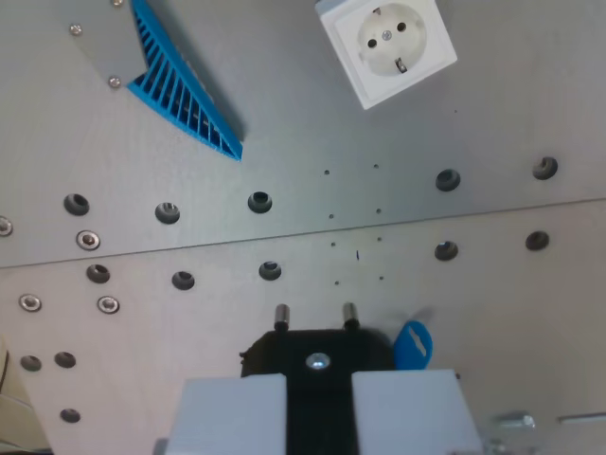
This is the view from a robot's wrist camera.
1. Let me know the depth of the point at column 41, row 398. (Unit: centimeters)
I'd estimate 51.6 centimeters.
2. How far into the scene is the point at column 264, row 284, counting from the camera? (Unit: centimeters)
Maybe 46.3 centimeters.
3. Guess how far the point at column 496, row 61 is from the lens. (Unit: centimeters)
About 38.6 centimeters.
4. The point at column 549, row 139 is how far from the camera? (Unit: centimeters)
41.3 centimeters from the camera.
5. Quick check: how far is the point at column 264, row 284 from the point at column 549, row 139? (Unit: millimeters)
~239 millimeters
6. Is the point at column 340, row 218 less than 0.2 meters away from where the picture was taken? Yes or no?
no
